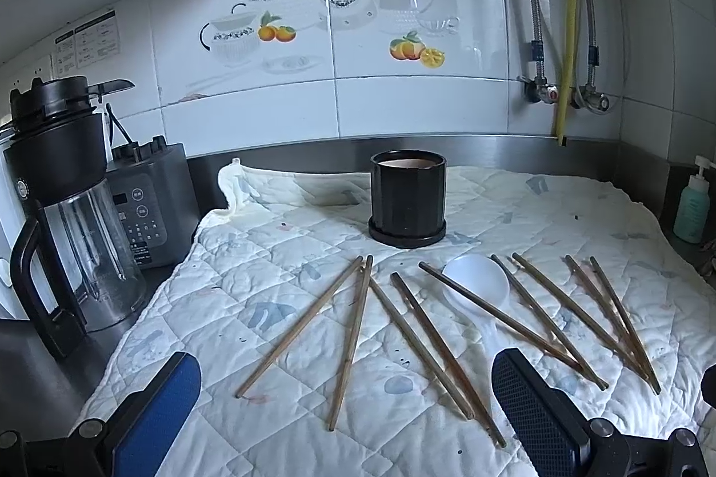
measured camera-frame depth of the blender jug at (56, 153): 26.6 cm.
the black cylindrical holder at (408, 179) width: 9.9 cm.
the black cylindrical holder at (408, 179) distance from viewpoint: 43.0 cm.
